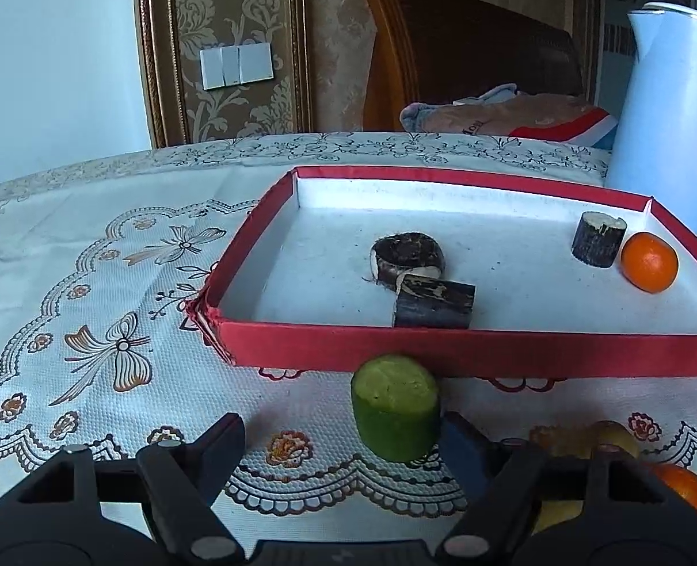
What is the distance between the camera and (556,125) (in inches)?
47.23

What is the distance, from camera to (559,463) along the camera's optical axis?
0.085 metres

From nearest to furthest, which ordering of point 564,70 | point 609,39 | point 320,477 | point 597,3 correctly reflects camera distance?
point 320,477 → point 564,70 → point 597,3 → point 609,39

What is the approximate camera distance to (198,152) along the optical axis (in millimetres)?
521

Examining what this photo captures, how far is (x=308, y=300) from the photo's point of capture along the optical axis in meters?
0.235

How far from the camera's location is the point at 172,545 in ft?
0.187

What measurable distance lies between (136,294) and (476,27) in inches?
59.44

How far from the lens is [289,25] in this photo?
2.854 ft

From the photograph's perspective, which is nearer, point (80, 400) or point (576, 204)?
point (80, 400)

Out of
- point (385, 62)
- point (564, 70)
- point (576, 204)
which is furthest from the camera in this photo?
point (564, 70)

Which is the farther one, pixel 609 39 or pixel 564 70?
pixel 609 39

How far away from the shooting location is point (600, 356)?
169mm

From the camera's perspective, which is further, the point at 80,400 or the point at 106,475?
the point at 80,400

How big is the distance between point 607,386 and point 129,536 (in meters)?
0.201

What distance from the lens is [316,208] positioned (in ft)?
1.106

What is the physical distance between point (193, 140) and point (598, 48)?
3348 mm

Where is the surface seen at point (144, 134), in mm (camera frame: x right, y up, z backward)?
(-400, 300, -753)

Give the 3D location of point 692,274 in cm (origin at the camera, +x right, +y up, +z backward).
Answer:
(25.7, 1.3, -24.9)

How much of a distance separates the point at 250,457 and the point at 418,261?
0.132m

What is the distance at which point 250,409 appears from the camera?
17.2 cm

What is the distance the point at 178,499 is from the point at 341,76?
1.187 meters

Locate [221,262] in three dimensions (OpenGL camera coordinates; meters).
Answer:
(-0.063, 0.011, -0.210)

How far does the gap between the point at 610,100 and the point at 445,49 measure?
2582 mm
